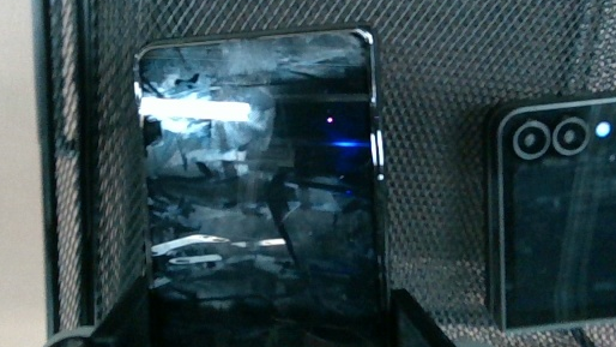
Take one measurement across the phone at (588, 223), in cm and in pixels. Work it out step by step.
Real size ≈ 9.2 cm
Endpoints: (588, 97), (588, 322)
Size in pixels = 322 − 97 = 225 px
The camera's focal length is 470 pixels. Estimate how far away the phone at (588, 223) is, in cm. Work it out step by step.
Distance from the camera = focal length × real size / size in pixels = 470 × 9.2 / 225 = 19.2 cm
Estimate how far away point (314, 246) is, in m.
0.151
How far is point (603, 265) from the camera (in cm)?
18.6
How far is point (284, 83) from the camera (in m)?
0.148
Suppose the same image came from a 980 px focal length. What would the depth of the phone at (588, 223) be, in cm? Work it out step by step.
Distance from the camera = focal length × real size / size in pixels = 980 × 9.2 / 225 = 40.1 cm
